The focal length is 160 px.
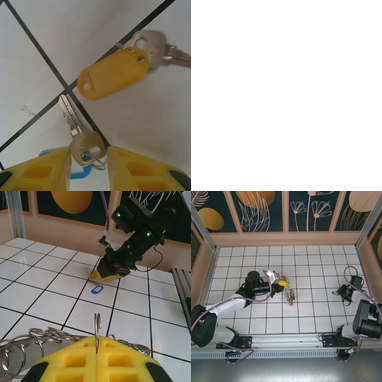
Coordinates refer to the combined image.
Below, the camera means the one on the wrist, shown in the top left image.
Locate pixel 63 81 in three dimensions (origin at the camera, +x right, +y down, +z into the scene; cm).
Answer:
(-2.4, -1.1, 11.6)

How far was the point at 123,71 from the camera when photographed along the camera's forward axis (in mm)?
100

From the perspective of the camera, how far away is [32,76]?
12.5cm

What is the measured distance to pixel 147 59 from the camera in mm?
95

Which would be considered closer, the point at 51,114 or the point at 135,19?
the point at 135,19

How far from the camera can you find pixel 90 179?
11.3 centimetres

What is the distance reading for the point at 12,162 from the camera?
0.135 m

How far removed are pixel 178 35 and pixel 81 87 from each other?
0.218 ft

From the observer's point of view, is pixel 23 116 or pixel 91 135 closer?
pixel 91 135

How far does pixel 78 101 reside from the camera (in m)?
0.113

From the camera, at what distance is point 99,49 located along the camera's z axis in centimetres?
10.7

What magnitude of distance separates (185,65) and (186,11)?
0.030 m

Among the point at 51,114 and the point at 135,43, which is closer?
the point at 135,43

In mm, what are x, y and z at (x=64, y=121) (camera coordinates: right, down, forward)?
(-24, 20, 117)

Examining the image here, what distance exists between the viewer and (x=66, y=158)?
3.05 inches

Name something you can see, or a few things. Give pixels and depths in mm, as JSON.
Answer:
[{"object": "yellow tag", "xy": [114, 73], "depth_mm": 102}, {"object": "silver key", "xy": [80, 133], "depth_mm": 111}]

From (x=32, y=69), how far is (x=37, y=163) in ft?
0.261

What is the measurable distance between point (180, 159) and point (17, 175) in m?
0.089
